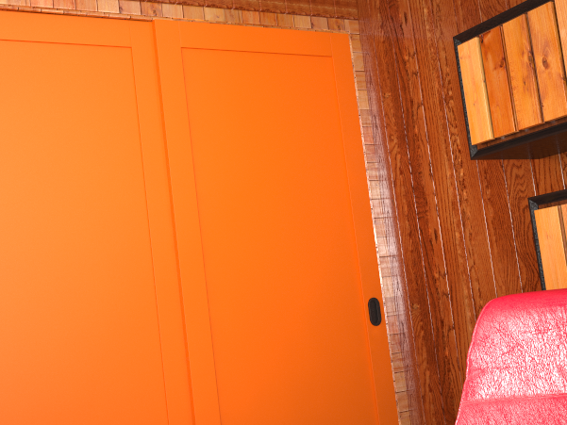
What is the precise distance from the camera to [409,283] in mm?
3298

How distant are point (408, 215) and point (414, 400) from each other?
2.40 ft

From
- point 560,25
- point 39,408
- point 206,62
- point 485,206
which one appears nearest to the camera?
point 560,25

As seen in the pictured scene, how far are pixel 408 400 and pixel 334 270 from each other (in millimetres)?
599

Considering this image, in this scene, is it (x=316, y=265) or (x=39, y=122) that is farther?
(x=316, y=265)

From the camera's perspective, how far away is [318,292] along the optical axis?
3.22 metres

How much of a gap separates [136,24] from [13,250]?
94cm

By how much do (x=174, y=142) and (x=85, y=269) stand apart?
0.56 m

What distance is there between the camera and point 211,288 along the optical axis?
299 centimetres

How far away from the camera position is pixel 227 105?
10.3 ft

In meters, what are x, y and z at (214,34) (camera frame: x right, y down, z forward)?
(-0.26, -0.67, 3.15)

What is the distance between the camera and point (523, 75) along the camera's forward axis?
2349 millimetres

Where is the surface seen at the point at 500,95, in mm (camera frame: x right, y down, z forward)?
(622, -336, 2422)

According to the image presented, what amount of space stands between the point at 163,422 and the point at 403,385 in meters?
1.01

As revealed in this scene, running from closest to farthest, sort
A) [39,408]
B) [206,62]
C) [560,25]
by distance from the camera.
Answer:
[560,25] < [39,408] < [206,62]

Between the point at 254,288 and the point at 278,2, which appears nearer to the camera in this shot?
the point at 254,288

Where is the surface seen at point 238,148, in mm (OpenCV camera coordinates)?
(-171, -241, 3142)

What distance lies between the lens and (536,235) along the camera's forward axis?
2.36m

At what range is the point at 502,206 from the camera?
2.86 metres

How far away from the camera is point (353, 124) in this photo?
342cm

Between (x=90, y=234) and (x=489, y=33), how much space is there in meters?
1.44

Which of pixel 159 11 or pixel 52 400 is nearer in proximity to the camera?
pixel 52 400

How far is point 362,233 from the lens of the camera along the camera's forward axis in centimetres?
336
